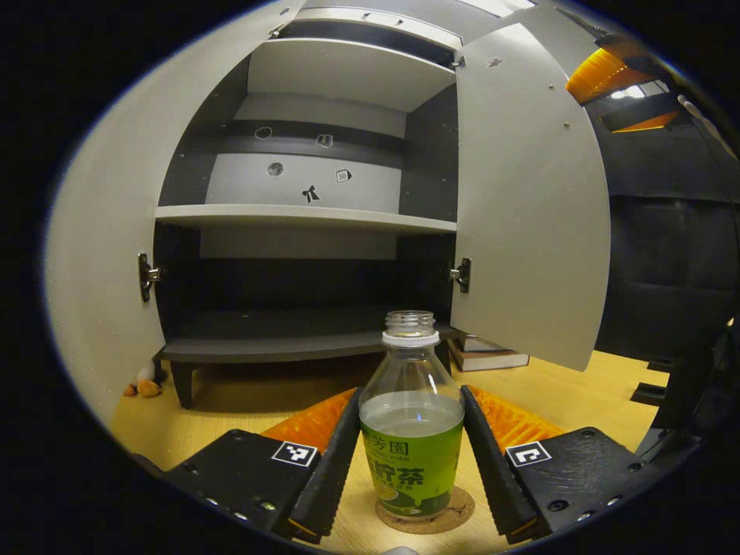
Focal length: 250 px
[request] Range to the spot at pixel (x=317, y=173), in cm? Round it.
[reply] 56cm
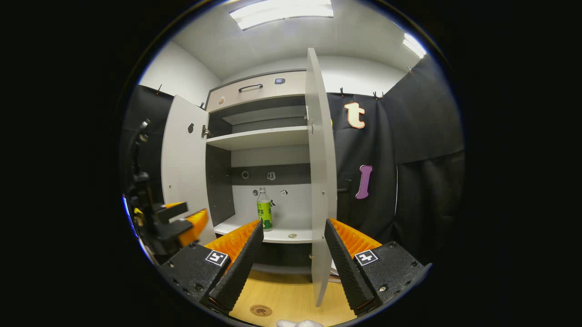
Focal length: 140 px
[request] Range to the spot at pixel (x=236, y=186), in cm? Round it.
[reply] 82cm
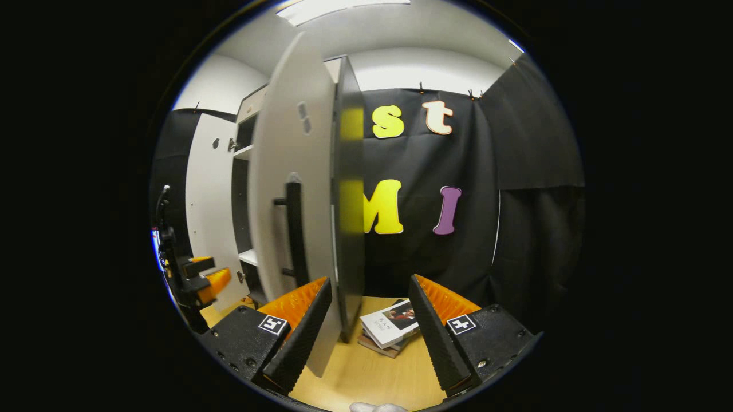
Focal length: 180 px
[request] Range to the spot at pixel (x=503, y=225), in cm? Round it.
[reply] 77cm
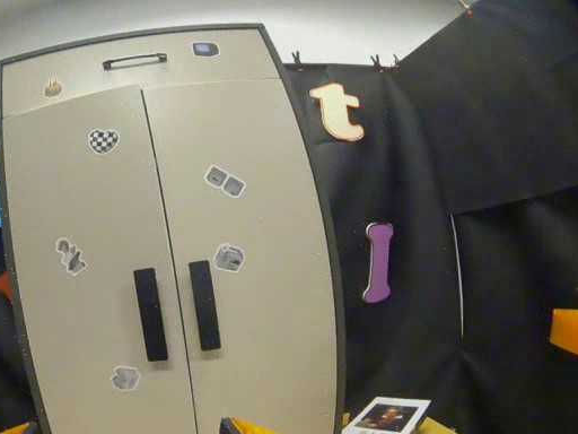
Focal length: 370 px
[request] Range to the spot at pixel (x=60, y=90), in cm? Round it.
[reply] 50cm
